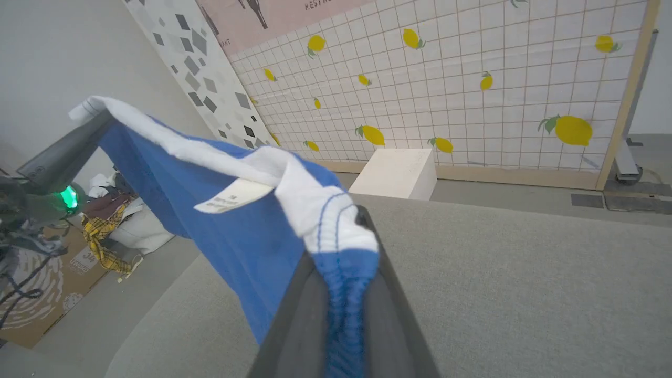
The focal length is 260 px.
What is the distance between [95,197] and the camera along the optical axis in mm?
1173

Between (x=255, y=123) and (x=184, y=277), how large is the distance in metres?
0.94

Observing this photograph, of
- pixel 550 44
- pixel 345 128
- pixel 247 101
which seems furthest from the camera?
pixel 247 101

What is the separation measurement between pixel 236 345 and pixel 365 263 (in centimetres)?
37.2

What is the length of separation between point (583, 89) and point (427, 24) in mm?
394

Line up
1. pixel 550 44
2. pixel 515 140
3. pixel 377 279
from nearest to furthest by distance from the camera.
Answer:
pixel 377 279 → pixel 550 44 → pixel 515 140

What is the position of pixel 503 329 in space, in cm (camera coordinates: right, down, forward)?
(16.9, 14.1, 25.4)

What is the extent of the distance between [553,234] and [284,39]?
930 mm

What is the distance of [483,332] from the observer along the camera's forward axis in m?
0.26

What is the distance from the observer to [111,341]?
1016mm

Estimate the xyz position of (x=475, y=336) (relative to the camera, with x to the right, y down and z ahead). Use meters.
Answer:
(0.143, 0.150, 0.258)

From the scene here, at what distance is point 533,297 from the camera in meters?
0.27

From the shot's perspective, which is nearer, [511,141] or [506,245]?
[506,245]

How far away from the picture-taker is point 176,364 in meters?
0.37

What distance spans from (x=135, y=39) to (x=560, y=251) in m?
2.16

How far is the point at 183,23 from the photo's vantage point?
1084 mm

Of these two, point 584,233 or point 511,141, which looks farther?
point 511,141

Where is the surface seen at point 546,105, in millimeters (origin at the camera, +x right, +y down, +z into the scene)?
(531, -209, 634)

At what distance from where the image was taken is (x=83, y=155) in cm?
20.7

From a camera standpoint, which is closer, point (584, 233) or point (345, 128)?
point (584, 233)

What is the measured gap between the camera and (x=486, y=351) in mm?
246

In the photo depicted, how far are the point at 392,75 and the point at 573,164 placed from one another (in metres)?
0.56

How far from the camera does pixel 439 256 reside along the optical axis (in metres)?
0.34
